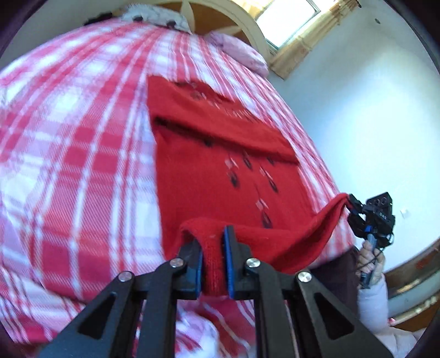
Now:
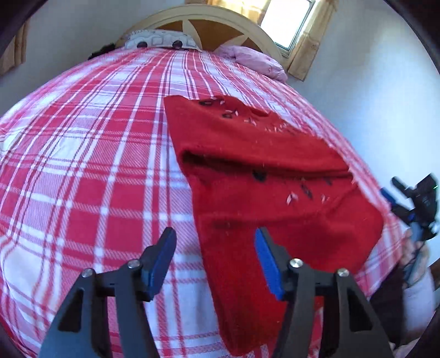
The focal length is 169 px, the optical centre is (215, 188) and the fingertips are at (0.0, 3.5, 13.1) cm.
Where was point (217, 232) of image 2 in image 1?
[170, 172]
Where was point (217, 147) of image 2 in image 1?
[180, 117]
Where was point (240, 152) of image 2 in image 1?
[196, 123]
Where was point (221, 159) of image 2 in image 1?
[180, 125]
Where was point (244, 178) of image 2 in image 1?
[196, 142]
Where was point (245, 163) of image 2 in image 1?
[198, 131]
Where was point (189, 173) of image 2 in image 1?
[155, 130]
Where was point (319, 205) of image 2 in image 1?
[257, 176]
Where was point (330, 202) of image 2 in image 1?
[269, 178]
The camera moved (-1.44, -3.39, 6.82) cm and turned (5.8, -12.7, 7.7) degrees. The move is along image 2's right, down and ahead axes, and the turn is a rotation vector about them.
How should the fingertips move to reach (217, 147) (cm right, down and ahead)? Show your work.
Match in image 1: (180, 117)
Lens distortion: small
Without the rotation = (180, 117) rotated by (-5.8, 12.7, -7.7) degrees = (211, 140)
Parallax in y = 140 - 147 = -7 px, too small to triangulate
Depth by eye ≈ 18.5 cm
Right of the camera = (x - centre x) × depth / focal length = (217 - 215) × 18.5 / 169 = 0.2 cm
Down from the camera = (y - centre y) × depth / focal length = (147 - 188) × 18.5 / 169 = -4.5 cm
Offset = (right, down, depth) - fingertips = (0.2, -4.5, 18.5) - (0.0, 3.5, 13.1) = (0.2, -8.0, 5.4) cm
Is that point where the fingertips would close? no
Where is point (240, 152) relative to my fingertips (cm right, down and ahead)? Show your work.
Match in image 1: (196, 123)
Lens distortion: too large to triangulate
Depth by eye ≈ 20.0 cm
Right of the camera = (x - centre x) × depth / focal length = (240 - 215) × 20.0 / 169 = 3.0 cm
Down from the camera = (y - centre y) × depth / focal length = (152 - 188) × 20.0 / 169 = -4.3 cm
Offset = (right, down, depth) - fingertips = (3.0, -4.3, 20.0) - (0.0, 3.5, 13.1) = (3.0, -7.8, 6.9) cm
Is that point where the fingertips would close? no
